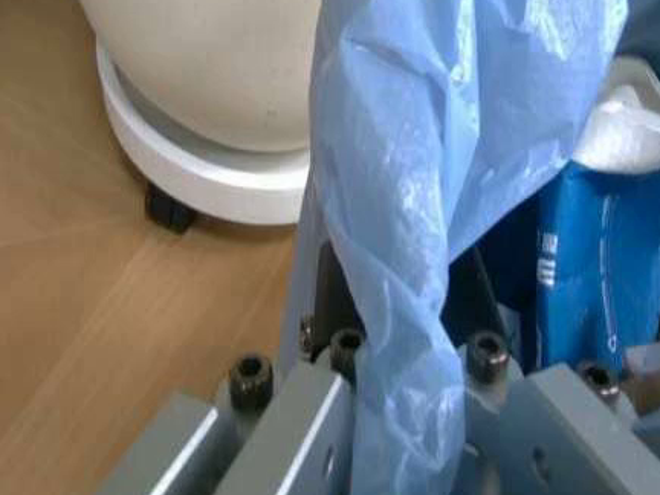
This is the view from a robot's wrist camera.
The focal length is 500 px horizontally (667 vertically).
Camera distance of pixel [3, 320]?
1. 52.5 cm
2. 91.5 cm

1

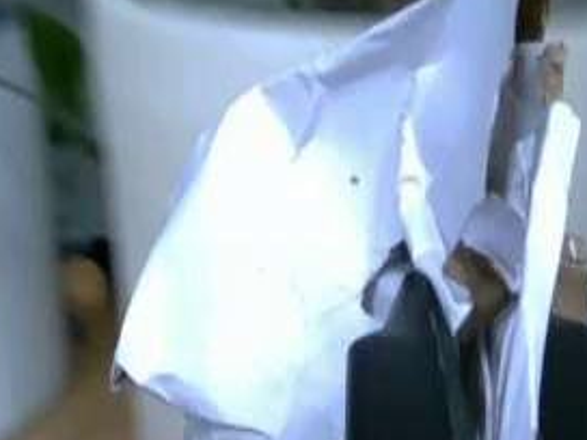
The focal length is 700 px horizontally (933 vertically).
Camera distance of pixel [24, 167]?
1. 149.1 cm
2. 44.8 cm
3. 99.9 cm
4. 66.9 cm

3

